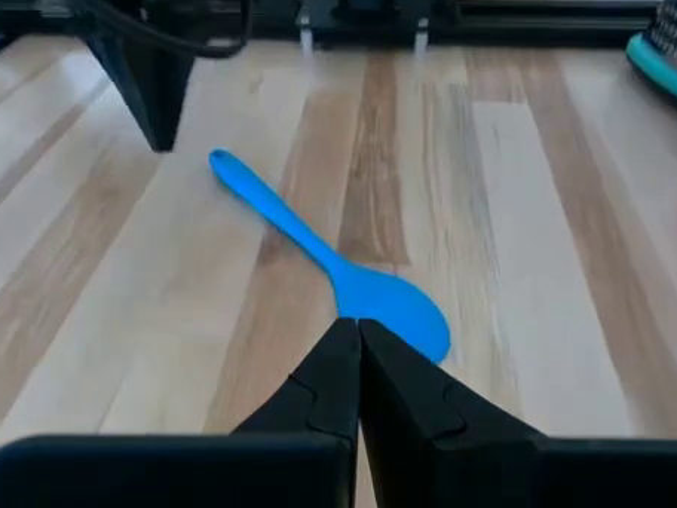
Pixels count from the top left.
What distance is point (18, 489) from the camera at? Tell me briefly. Point (18, 489) has a depth from the camera of 3.4 centimetres.
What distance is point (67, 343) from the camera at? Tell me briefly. Point (67, 343) has a depth from the camera of 22.6 centimetres.
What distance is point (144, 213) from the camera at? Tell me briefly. Point (144, 213) has a depth from the camera of 29.4 centimetres.
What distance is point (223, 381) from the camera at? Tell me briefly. Point (223, 381) has a depth from the camera of 21.3 centimetres.
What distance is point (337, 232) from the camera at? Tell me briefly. Point (337, 232) has a depth from the camera of 28.3 centimetres.
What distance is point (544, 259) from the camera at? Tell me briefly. Point (544, 259) has a depth from the camera of 26.8 centimetres.
